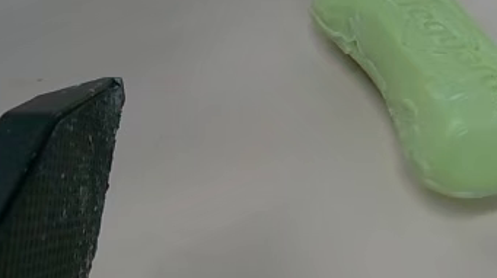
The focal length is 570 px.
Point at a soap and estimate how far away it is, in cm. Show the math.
Location: (421, 70)
Opposite edges: (386, 108), (490, 39)
Span in the image = sqrt((490 - 386)^2 + (108 - 39)^2) = 125 px
Actual span ≈ 3.7 cm
Depth = focal length * actual span / span in the image = 570 * 3.7 / 125 = 16.9 cm
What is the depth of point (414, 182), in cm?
16.1
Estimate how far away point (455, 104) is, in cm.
14.7
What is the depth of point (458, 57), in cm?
15.8
